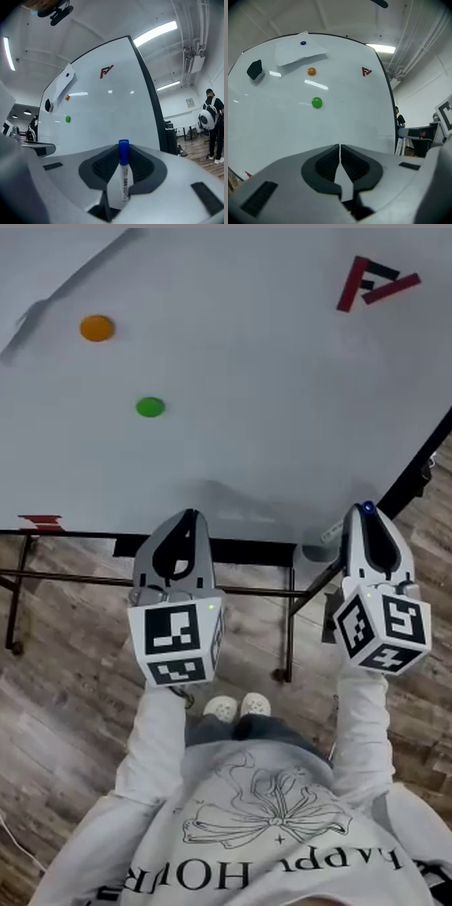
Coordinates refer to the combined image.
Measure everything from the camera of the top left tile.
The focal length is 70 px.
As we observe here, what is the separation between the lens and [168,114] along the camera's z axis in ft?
10.496

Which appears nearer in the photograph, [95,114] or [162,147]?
[162,147]

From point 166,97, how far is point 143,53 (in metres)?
3.228

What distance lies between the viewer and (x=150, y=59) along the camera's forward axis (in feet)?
6.202

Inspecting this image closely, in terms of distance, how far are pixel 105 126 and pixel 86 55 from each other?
531 millimetres

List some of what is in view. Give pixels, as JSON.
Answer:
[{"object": "marker", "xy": [124, 173]}]

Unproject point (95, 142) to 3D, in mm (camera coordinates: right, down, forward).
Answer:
(-53, 96, 198)

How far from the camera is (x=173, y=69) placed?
79.45 inches

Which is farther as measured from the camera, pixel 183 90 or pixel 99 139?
pixel 183 90

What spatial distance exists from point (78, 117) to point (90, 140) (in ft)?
0.354

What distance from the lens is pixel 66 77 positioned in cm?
41.6

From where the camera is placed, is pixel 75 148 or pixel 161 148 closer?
pixel 161 148

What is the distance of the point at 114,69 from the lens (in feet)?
0.765

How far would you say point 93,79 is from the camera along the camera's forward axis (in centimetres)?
27.0

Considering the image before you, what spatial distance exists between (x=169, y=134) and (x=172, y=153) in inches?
1.82

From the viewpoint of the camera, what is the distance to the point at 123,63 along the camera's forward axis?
22.5cm

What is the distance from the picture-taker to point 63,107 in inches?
12.87

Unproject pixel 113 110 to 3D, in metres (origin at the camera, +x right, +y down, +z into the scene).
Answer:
(0.003, -0.003, 0.195)
